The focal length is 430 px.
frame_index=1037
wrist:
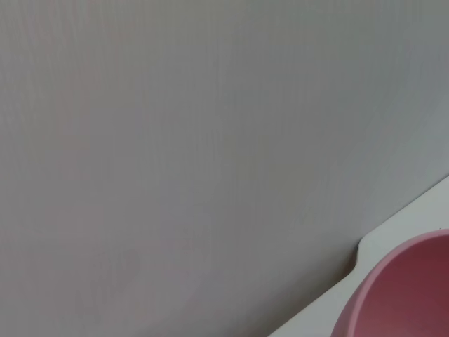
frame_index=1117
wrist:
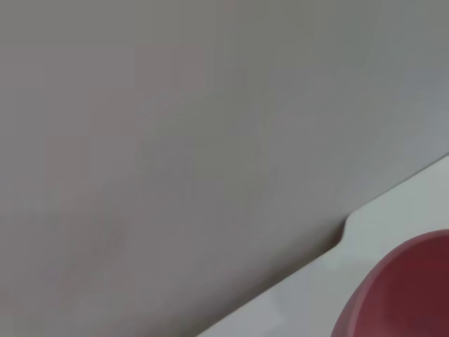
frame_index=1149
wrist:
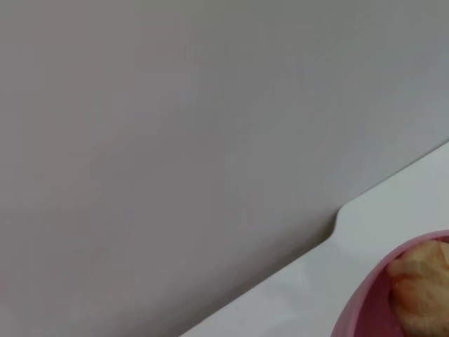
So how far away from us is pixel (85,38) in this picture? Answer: 19.7 centimeters
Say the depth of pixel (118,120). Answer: 23.0 centimeters
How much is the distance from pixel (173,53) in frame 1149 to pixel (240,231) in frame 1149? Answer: 18.0 centimeters
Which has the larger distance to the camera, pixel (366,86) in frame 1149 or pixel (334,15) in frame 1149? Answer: Pixel (366,86) in frame 1149
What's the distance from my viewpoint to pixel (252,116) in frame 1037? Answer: 27.5 centimeters
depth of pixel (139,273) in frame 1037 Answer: 27.3 centimeters
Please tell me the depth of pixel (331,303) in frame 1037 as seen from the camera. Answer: 39.8 centimeters
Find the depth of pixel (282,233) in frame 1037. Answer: 36.2 centimeters
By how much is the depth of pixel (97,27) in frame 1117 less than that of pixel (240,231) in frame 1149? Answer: 16.9 centimeters
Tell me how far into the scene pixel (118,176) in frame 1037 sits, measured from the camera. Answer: 23.0 centimeters
